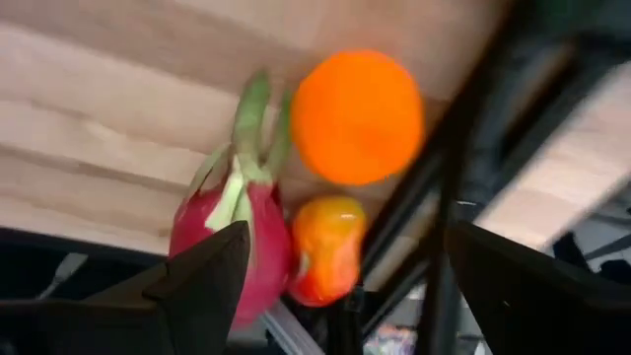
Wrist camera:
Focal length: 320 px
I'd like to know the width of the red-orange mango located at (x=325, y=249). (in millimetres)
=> 52
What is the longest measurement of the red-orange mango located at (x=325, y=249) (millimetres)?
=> 89
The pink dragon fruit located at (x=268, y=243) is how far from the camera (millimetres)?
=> 215
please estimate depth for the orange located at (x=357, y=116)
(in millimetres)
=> 174
